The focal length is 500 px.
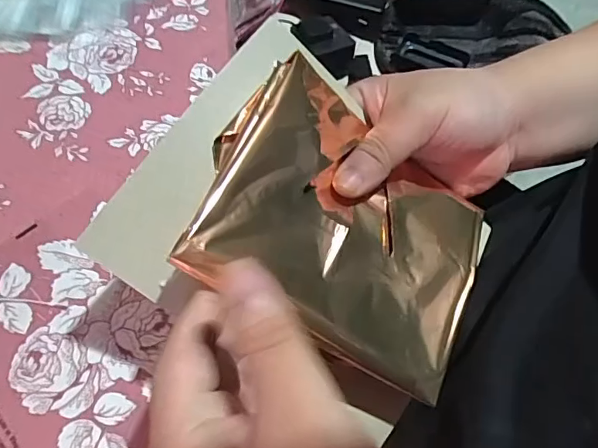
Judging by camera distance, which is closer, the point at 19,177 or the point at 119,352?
the point at 119,352

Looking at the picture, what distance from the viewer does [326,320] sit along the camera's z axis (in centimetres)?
23.8

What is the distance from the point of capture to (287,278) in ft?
0.769

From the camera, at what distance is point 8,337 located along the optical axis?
0.296 meters

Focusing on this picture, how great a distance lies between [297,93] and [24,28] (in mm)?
233

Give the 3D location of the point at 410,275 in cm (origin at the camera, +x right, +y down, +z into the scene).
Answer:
(6.1, 2.8, 27.3)

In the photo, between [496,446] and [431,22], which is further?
[431,22]

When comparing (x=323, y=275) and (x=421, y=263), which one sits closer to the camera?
(x=323, y=275)

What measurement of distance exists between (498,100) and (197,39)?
0.218 meters

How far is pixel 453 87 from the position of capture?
11.24 inches

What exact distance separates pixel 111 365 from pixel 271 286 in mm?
165

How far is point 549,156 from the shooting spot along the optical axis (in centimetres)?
32.7

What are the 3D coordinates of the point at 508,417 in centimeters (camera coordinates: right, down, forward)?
(10.4, 9.6, 24.6)

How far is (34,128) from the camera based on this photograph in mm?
340

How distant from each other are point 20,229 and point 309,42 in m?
0.508

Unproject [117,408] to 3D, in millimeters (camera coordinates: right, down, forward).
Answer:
(-104, 106, 285)

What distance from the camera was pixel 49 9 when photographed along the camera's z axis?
0.360 m

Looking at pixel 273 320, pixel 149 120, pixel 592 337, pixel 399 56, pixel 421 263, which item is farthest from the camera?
pixel 399 56

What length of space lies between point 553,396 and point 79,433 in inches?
9.87

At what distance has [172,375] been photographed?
18.9 centimetres

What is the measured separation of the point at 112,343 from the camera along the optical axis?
297mm

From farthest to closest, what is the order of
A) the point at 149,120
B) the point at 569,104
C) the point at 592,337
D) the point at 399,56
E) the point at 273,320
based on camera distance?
the point at 399,56 > the point at 149,120 > the point at 569,104 > the point at 592,337 > the point at 273,320

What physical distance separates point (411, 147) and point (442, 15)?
2.026 feet
